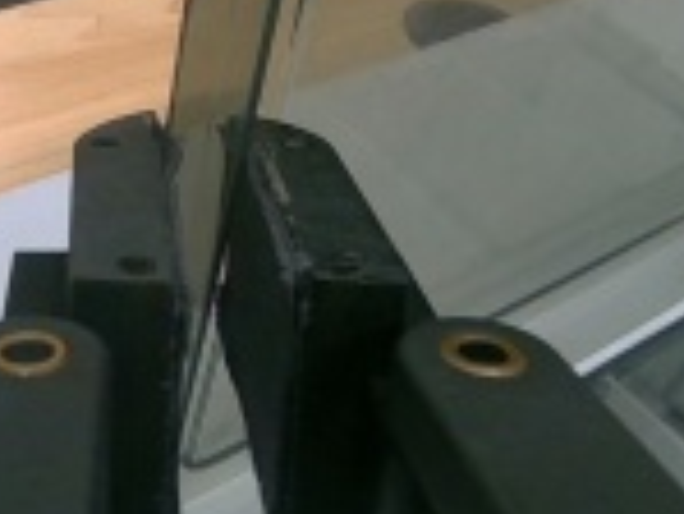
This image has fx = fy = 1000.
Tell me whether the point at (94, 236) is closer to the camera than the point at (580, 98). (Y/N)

Y.

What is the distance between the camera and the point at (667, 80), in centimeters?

20.5 centimeters.

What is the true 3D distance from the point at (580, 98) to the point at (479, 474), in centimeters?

13.1 centimeters.

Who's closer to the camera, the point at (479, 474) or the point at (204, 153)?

The point at (479, 474).

